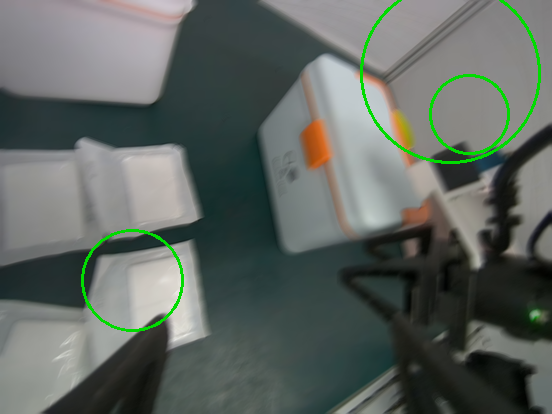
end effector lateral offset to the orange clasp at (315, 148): 1.7 inches to the right
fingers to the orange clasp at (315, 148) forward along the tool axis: 8.0 inches
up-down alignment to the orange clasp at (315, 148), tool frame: 0.7 inches up
